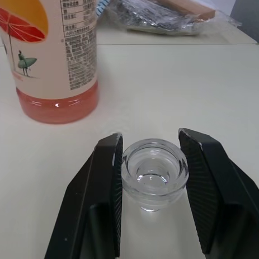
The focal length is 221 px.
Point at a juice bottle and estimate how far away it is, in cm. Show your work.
Position in the image: (54, 52)
Edges: (8, 57), (96, 55)
Apparent size = √((96 - 8)² + (57 - 55)²) = 88 px
True size ≈ 5.6 cm
Distance from the camera = focal length · true size / apparent size = 221 · 5.6 / 88 = 14.1 cm
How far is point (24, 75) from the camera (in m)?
0.139
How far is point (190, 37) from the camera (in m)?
0.315
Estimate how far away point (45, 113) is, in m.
0.157
